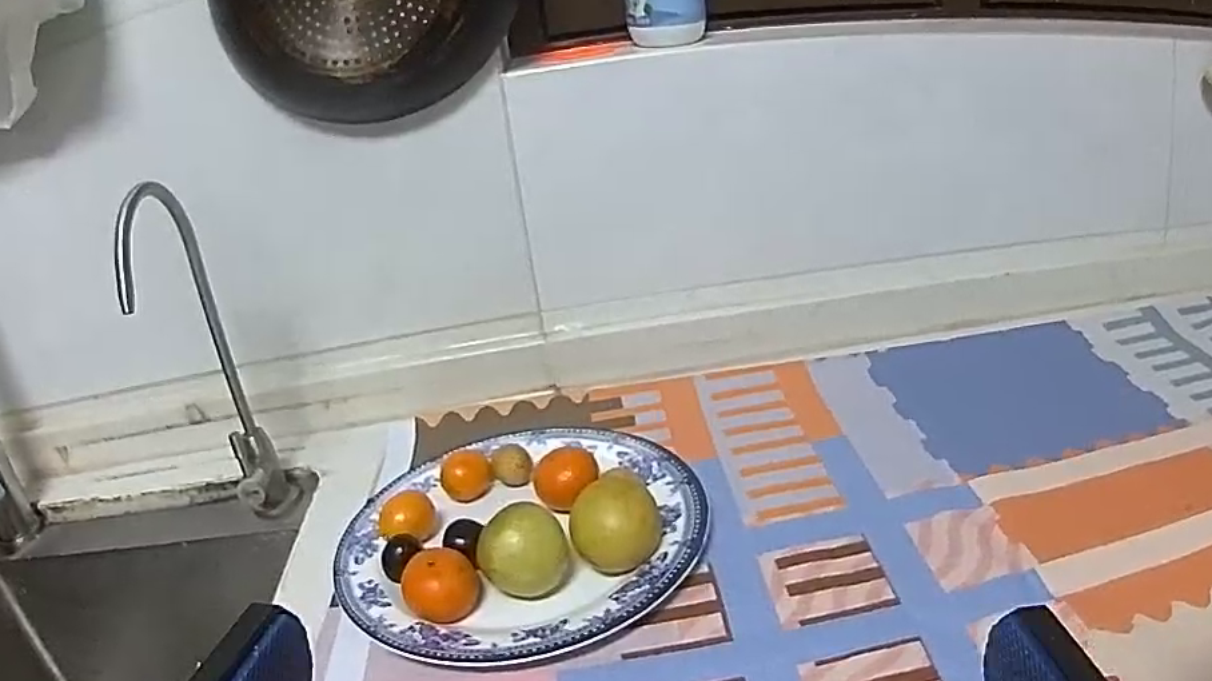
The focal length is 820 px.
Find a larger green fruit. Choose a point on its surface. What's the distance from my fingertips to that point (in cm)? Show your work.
Where the fingertips would meet: at (644, 593), depth ~ 13.1 cm
Larger green fruit: at (616, 529), depth ~ 41.1 cm
Ahead = object depth - fingertip depth = 41.1 - 13.1 = 28.0 cm
Right of the fingertips ~ -1.5 cm
Down from the fingertips ~ 4.1 cm
Straight-line distance = sqrt(ahead**2 + right**2 + down**2) = sqrt(28.0**2 + (-1.5)**2 + 4.1**2) = 28.3 cm
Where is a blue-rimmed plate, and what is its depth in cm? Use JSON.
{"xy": [511, 630], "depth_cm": 38.9}
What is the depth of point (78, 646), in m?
0.56
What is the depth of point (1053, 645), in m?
0.09
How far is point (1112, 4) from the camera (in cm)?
62.1
